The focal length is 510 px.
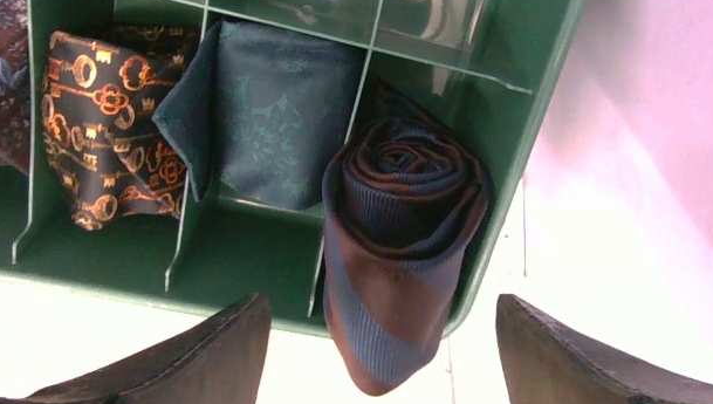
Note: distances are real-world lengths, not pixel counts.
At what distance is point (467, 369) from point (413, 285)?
19.8 centimetres

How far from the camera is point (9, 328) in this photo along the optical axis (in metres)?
0.32

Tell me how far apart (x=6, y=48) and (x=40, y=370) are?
23.5cm

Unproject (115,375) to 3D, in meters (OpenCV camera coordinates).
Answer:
(-0.038, 0.027, 0.084)

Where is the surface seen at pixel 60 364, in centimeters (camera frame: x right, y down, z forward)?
(-18.7, 10.3, 33.7)

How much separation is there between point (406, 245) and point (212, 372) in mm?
104

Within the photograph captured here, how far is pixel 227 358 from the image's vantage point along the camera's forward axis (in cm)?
9.3

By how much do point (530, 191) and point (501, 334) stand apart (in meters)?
0.20

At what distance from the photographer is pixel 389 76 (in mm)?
255

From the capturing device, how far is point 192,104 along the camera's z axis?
178 millimetres

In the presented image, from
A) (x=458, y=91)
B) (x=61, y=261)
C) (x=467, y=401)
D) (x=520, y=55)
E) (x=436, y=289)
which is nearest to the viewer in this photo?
(x=436, y=289)

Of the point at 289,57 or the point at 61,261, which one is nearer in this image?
the point at 289,57

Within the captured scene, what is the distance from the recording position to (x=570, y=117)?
24.6 cm

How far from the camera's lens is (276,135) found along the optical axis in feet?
0.63

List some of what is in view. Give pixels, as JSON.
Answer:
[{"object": "key-patterned tie", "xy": [107, 137]}, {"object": "dark green tie", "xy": [276, 114]}]

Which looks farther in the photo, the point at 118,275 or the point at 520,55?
the point at 118,275

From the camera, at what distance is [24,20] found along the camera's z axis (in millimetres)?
187

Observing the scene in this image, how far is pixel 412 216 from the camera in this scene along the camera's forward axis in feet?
0.59
